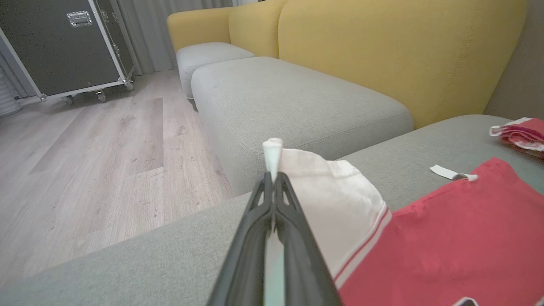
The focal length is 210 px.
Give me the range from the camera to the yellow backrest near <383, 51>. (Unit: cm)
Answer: 71.0 cm.
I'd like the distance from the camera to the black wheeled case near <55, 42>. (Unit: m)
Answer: 1.574 m.
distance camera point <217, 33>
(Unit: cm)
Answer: 224.7 cm.
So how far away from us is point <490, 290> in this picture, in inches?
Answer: 6.8 in.
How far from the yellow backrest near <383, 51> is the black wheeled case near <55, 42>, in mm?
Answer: 2391 mm.
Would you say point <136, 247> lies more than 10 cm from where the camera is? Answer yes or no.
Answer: Yes.
